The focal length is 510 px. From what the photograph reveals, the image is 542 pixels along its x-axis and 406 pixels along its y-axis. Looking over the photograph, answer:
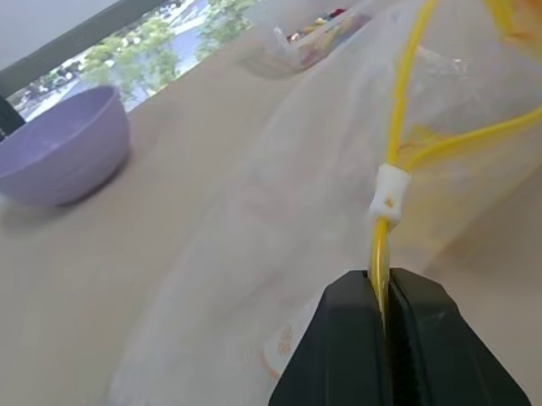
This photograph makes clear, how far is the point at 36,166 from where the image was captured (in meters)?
0.410

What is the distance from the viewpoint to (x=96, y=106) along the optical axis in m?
0.507

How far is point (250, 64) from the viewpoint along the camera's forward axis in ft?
1.872

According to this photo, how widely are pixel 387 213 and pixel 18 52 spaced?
0.781 metres

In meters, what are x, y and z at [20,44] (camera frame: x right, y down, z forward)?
(-0.340, -0.215, 0.754)

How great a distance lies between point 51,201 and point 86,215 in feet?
0.099

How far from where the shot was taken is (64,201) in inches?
17.26

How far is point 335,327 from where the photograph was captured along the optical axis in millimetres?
72

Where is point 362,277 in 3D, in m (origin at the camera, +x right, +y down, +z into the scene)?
(0.016, 0.013, 0.090)

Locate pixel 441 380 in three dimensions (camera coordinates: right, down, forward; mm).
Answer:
(22, 23, 61)

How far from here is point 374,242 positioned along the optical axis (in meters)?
0.095

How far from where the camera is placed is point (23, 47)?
0.759 m

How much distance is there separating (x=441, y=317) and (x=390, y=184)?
0.034 meters

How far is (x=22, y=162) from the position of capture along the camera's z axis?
49.9 centimetres

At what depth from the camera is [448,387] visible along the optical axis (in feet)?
0.198
